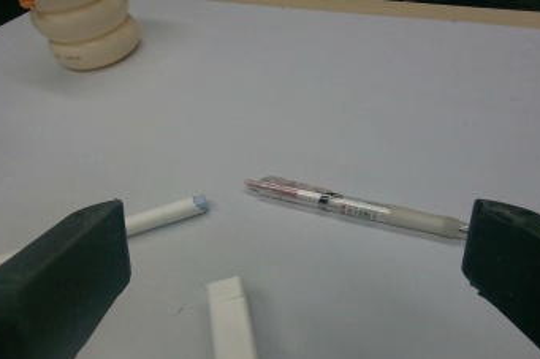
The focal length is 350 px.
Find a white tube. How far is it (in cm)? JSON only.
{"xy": [236, 356], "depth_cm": 15.1}
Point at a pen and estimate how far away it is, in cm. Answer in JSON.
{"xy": [276, 187], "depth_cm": 22.9}
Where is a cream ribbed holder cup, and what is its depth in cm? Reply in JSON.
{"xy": [89, 29], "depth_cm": 35.5}
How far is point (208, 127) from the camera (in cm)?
29.4
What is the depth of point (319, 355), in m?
0.165
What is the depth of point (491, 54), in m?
0.314
